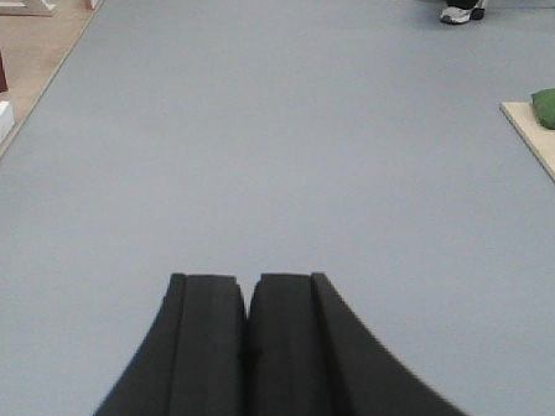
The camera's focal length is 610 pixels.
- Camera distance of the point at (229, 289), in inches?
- 5.6 inches
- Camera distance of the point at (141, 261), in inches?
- 56.4 inches
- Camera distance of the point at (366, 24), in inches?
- 109.2 inches
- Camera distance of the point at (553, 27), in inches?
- 111.4 inches
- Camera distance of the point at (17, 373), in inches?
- 46.0 inches
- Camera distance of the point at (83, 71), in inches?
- 88.5 inches
